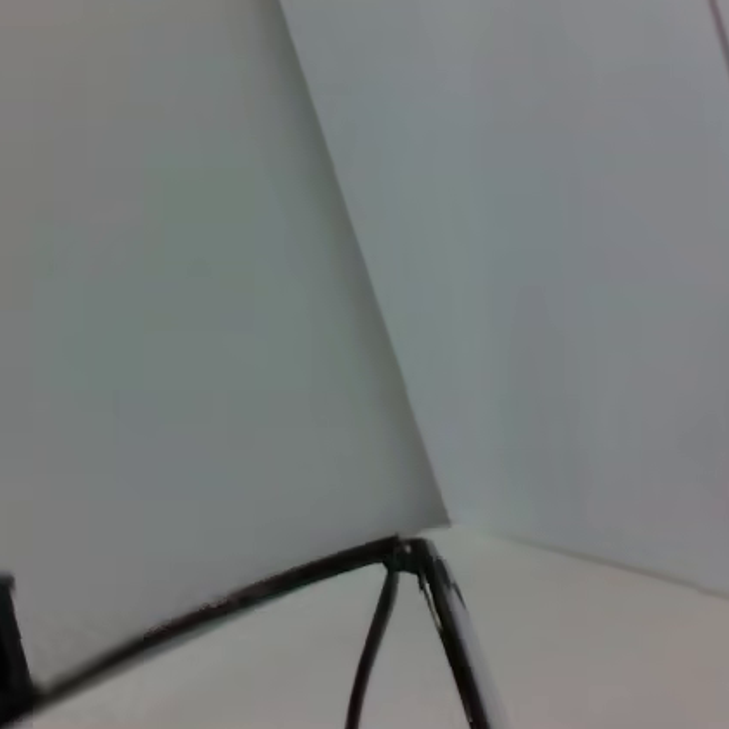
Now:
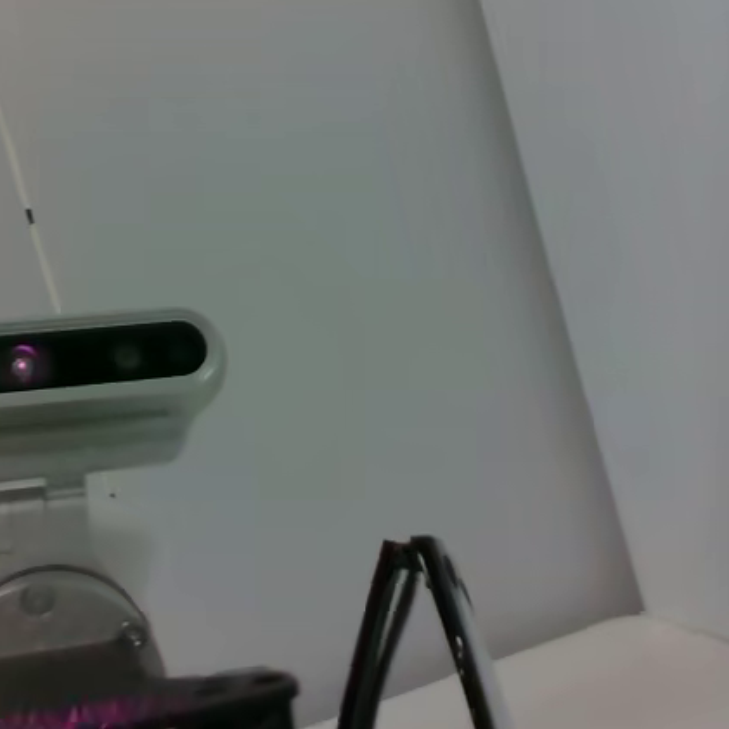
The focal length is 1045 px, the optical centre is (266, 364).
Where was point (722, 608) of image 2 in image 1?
[514, 508]
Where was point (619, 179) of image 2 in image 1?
[391, 115]
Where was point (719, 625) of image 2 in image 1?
[513, 524]
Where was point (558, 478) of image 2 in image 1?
[364, 406]
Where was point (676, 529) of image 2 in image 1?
[469, 440]
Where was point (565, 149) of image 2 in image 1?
[343, 91]
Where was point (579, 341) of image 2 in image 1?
[372, 275]
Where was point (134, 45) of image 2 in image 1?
out of view
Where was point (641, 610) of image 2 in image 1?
[448, 521]
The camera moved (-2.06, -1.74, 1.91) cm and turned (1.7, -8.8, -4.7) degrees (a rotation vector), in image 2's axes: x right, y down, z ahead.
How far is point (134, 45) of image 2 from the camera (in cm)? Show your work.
Same point in image 1: out of view, so can't triangulate
Estimated depth ≈ 76.9 cm
